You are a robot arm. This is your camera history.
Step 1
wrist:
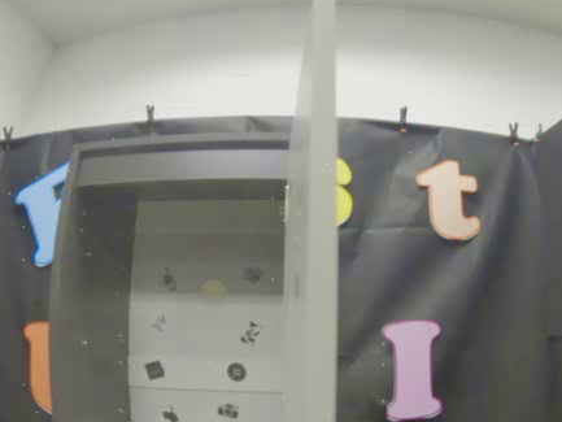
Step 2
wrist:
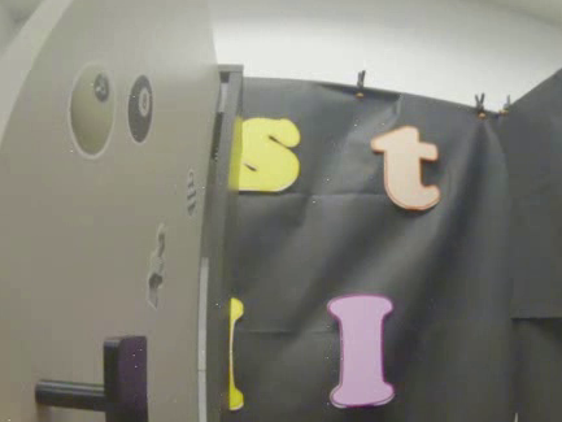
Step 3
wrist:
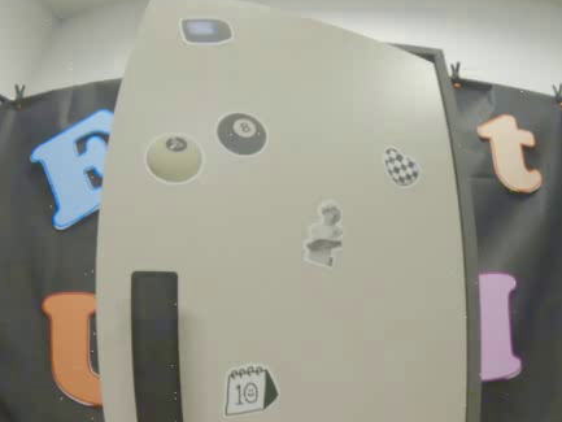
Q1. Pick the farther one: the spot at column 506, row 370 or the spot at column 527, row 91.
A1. The spot at column 527, row 91.

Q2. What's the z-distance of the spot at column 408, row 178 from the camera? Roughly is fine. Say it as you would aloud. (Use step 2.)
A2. One hundred eight centimetres.

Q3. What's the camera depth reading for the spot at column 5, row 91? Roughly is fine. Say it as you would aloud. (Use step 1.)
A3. One hundred sixty-one centimetres.

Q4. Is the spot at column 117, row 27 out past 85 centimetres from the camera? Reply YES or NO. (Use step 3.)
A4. YES.

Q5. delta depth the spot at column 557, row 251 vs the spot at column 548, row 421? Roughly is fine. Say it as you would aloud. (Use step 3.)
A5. Seventeen centimetres.

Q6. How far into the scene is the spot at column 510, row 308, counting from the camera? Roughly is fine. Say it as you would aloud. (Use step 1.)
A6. One hundred one centimetres.

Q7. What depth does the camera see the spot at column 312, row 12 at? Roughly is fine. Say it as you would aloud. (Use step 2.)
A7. One hundred forty-five centimetres.

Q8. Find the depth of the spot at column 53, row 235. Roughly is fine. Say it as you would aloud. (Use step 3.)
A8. Ninety-four centimetres.

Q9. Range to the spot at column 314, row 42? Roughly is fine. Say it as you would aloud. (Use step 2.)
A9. One hundred thirty-seven centimetres.

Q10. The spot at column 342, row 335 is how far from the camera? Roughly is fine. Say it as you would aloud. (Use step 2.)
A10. Ninety-four centimetres.

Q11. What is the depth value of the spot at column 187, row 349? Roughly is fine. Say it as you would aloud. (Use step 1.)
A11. Seventy-nine centimetres.

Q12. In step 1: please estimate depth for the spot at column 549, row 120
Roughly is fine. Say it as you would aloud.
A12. One hundred thirty-five centimetres.

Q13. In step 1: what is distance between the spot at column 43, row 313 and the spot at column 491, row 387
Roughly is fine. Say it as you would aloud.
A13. One hundred twenty-eight centimetres.

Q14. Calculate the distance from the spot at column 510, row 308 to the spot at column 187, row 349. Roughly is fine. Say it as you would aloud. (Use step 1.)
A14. Eighty-seven centimetres.

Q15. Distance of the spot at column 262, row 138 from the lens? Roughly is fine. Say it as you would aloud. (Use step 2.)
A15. One hundred eleven centimetres.

